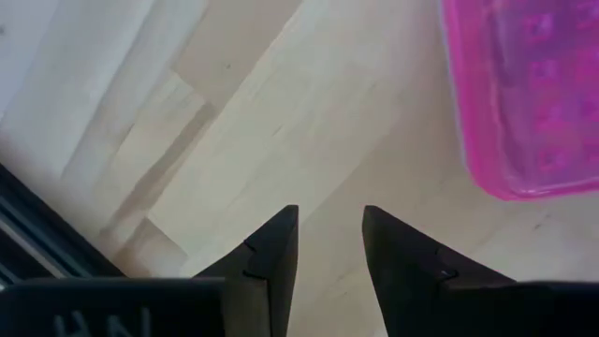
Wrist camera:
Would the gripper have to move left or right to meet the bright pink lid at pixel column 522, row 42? right
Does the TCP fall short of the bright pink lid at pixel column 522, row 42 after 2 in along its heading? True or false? True
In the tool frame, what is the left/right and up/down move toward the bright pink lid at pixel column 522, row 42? 4.4 in to the right; 2.6 in up
